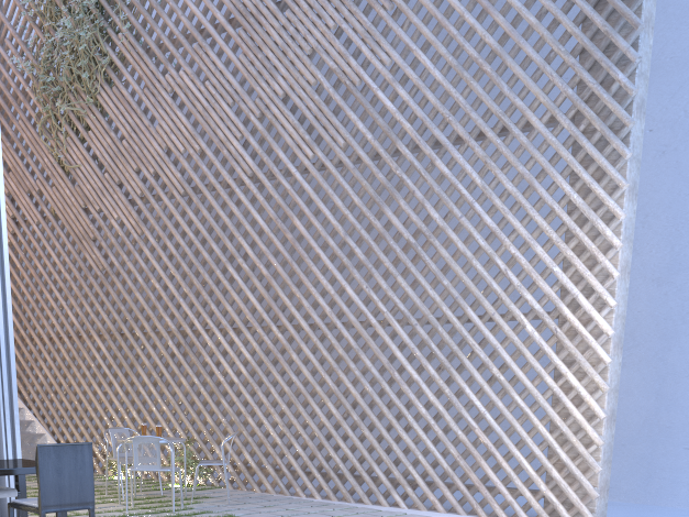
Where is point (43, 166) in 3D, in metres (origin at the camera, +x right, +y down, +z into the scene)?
(-1.98, -0.57, 6.48)

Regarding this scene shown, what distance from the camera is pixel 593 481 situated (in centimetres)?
401

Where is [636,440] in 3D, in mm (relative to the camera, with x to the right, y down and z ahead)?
(1545, 921, 4882)

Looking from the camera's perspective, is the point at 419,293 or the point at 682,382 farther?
the point at 419,293

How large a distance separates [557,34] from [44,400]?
391 centimetres

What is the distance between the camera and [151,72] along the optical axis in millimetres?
5880

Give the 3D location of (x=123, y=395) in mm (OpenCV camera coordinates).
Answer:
(-1408, 814, 5856)

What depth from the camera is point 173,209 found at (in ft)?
18.6

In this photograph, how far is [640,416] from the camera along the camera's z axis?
4.89 metres

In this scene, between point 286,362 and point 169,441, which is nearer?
point 169,441

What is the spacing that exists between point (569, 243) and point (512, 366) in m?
0.54

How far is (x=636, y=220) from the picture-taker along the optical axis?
5.10m

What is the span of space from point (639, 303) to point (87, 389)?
11.3 feet

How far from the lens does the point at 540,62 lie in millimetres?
4358

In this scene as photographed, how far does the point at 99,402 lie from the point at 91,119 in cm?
169

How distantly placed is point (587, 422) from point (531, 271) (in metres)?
0.70

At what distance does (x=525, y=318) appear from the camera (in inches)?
167

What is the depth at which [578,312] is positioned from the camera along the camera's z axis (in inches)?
163

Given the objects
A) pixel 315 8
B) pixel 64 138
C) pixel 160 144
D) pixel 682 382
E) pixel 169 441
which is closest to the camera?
pixel 169 441

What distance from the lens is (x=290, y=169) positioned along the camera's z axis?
5.15 meters

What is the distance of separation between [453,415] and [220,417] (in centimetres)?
146

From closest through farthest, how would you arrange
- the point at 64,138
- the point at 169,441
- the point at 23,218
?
the point at 169,441, the point at 64,138, the point at 23,218
